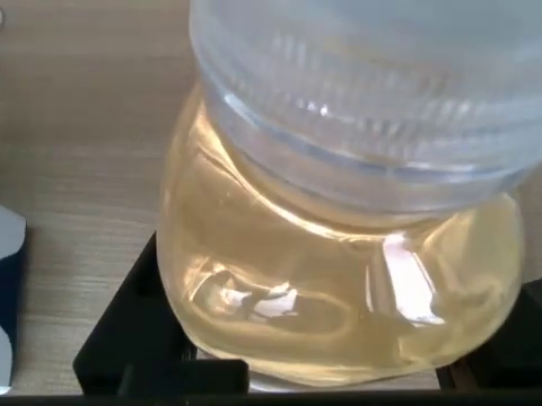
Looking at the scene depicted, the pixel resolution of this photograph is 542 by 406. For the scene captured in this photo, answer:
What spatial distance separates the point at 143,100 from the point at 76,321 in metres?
0.181

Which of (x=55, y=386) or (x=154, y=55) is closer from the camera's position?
(x=55, y=386)

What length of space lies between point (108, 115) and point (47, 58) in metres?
0.096

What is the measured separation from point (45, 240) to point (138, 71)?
0.541 ft

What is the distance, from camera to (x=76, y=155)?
11.20 inches

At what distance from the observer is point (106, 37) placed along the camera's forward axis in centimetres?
34.2

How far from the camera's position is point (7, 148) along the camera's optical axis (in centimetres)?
28.4

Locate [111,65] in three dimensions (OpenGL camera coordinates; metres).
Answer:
(-0.143, 0.124, -0.326)

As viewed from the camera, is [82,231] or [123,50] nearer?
[82,231]

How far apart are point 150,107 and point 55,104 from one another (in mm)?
81

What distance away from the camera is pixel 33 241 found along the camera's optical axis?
9.87 inches

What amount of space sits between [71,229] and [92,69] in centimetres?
15.6

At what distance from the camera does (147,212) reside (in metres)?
0.264

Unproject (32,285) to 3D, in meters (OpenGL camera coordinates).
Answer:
(-0.157, -0.054, -0.238)

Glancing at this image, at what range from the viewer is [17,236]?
23.0cm

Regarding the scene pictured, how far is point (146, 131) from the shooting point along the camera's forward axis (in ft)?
0.970

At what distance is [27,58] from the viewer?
13.00 inches

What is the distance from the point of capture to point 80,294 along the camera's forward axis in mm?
237

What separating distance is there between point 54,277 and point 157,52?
214 millimetres

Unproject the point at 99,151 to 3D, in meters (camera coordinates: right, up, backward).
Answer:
(-0.134, 0.041, -0.287)

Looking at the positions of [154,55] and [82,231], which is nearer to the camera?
[82,231]
